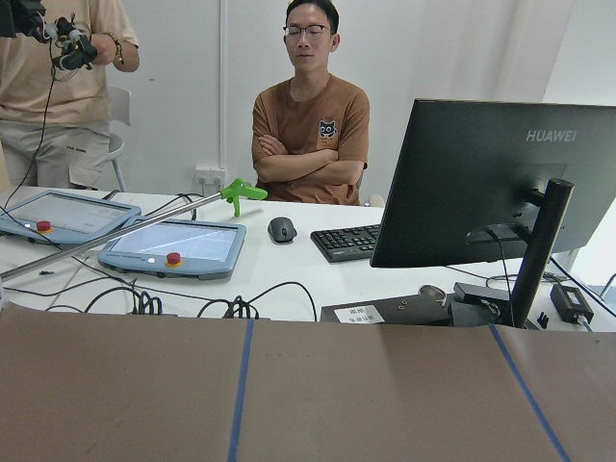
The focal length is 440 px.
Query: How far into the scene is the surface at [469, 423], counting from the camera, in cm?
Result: about 57 cm
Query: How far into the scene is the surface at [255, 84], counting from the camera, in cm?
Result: about 243 cm
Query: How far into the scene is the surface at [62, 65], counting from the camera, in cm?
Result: about 123 cm
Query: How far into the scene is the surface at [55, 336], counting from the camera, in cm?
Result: about 64 cm
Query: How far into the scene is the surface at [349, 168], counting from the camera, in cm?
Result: about 164 cm
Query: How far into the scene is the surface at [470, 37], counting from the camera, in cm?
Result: about 236 cm
